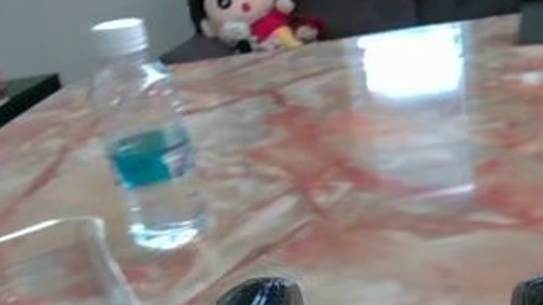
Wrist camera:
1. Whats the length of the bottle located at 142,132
0.141 m
